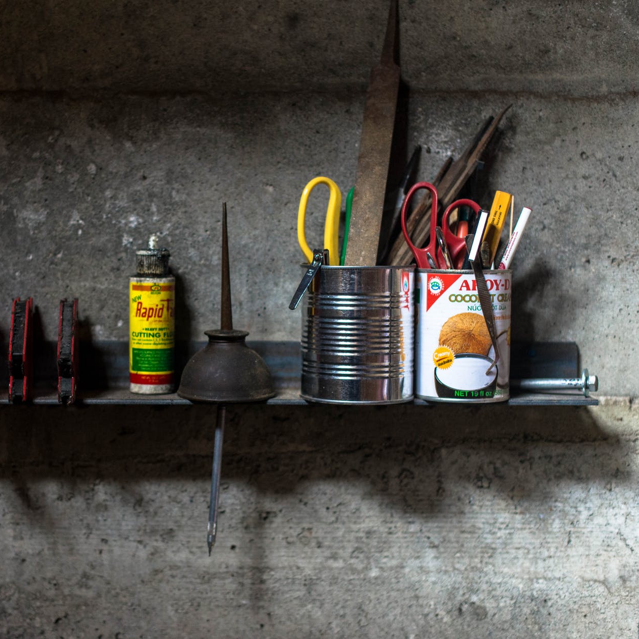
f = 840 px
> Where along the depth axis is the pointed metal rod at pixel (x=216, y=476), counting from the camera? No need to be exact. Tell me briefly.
749 mm from the camera.
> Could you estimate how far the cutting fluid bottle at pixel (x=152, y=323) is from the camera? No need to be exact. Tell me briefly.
Maybe 762 mm.
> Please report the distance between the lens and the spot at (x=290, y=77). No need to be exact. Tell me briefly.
Close to 803 mm.
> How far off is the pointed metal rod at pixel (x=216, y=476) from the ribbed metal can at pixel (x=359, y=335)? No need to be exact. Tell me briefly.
They're about 178 mm apart.
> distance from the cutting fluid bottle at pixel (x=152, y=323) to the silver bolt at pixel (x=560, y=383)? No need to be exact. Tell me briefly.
It's about 374 mm.
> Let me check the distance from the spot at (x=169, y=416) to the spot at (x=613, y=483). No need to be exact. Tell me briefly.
Approximately 435 mm.
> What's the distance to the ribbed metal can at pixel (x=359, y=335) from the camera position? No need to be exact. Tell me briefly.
Its depth is about 715 mm.
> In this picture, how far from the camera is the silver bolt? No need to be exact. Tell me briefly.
Somewhere near 768 mm.
